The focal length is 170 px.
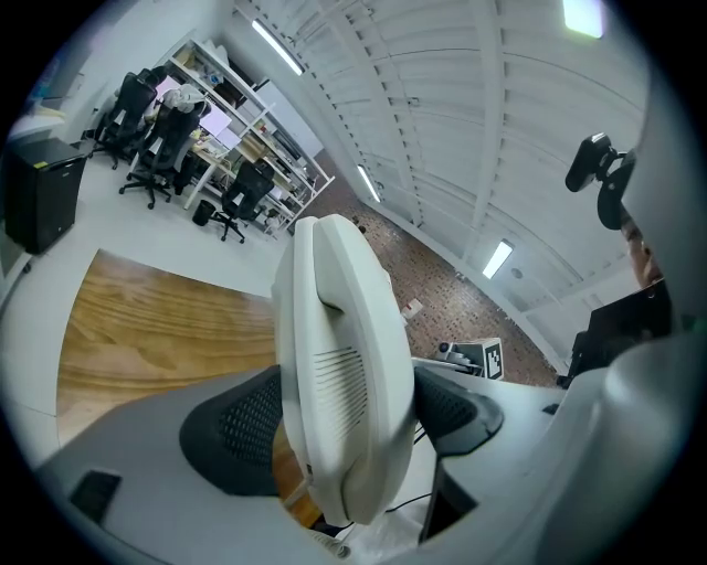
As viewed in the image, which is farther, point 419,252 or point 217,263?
point 419,252

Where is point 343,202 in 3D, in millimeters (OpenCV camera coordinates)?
(-297, -2624, 5334)

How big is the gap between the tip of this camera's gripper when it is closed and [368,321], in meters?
0.04

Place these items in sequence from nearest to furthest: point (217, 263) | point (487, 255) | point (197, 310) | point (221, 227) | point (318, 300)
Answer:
point (318, 300), point (197, 310), point (217, 263), point (221, 227), point (487, 255)

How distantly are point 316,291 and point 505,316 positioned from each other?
3.98m

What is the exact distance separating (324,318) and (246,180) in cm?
233.5

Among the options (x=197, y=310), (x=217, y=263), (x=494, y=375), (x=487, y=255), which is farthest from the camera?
(x=487, y=255)

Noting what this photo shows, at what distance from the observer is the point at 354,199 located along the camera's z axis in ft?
16.94

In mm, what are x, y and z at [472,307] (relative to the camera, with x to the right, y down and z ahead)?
(2414, 550, 2909)

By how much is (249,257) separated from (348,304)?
251.6 cm

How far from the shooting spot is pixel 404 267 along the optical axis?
3.78 metres

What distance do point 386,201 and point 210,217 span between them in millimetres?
4295

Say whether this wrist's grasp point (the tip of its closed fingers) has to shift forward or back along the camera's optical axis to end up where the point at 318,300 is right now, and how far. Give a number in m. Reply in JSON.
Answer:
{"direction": "back", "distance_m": 0.025}

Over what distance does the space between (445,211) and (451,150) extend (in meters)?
1.31

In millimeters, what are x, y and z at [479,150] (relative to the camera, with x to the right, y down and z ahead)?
(1409, -1428, 1287)

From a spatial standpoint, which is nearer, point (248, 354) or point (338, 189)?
point (248, 354)

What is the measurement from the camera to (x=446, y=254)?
3.42 metres

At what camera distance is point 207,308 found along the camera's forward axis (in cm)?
33.6

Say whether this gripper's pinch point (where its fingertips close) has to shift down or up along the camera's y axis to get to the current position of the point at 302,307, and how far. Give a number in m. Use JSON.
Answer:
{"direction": "up", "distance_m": 0.039}

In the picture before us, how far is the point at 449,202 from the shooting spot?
2.54m

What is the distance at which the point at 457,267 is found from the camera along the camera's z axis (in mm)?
3240

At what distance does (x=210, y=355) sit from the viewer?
0.26 m

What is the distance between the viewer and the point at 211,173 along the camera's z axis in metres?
2.03

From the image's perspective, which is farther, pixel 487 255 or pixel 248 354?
pixel 487 255

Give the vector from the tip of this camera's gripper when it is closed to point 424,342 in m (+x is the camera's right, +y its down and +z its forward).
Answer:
(1.461, 1.214, 2.986)

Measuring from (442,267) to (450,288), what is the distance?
49.9 centimetres

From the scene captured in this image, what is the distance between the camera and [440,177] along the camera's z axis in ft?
7.23
